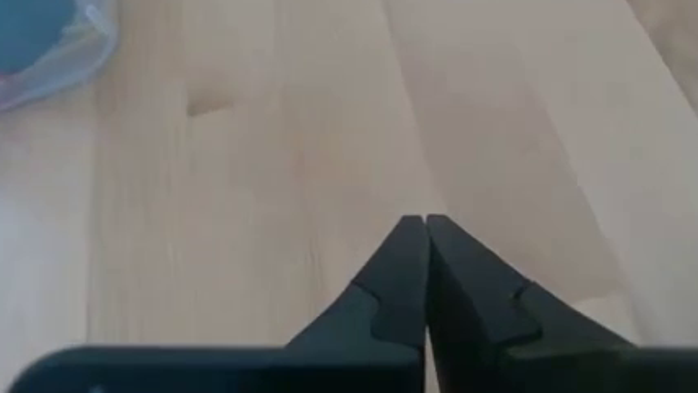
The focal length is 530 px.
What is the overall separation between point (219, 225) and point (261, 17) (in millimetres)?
103

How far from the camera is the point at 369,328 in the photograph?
64mm

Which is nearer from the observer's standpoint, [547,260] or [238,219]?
[547,260]

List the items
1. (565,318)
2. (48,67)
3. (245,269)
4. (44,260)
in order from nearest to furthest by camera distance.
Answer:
(565,318) → (245,269) → (44,260) → (48,67)

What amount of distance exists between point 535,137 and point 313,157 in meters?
0.084

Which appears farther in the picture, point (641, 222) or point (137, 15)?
point (137, 15)

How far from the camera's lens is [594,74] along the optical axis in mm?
192

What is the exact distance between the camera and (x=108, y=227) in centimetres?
21.8

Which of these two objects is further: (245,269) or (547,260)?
(245,269)

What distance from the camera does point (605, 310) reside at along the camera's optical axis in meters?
0.161

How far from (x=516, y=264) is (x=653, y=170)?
57 mm

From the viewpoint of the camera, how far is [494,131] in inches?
7.61

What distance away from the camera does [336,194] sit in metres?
0.199

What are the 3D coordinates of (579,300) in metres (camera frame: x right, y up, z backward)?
(0.072, -0.032, -0.164)

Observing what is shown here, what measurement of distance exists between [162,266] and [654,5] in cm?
21.5

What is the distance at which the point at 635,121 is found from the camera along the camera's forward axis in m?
0.182

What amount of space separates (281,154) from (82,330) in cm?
9.9

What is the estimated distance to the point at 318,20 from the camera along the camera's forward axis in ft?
0.771

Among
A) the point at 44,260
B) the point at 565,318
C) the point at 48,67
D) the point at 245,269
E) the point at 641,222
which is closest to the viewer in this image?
the point at 565,318

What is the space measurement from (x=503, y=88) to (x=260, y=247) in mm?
109

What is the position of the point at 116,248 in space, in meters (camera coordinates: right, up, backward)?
(-0.092, -0.020, -0.213)

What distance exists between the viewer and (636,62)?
0.623 ft

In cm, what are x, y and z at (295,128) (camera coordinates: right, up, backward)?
(-2.1, 2.8, -21.5)
